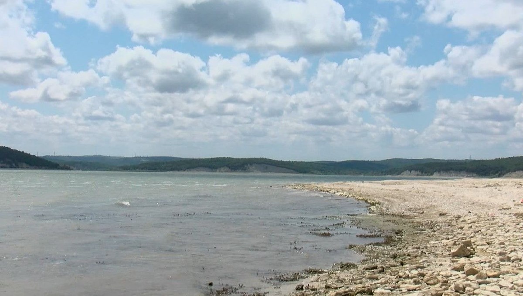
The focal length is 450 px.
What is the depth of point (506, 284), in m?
10.83
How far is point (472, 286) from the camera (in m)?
10.90
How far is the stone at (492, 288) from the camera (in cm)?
1052.3
